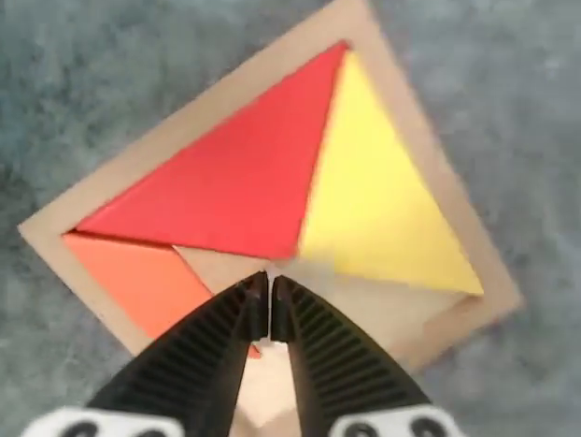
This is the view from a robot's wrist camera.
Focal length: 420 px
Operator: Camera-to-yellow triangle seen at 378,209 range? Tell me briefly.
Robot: Roughly 5.3 in.
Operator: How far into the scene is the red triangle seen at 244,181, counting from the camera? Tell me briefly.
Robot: Looks like 5.0 in.
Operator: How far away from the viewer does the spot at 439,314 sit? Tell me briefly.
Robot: Depth: 6.2 in.
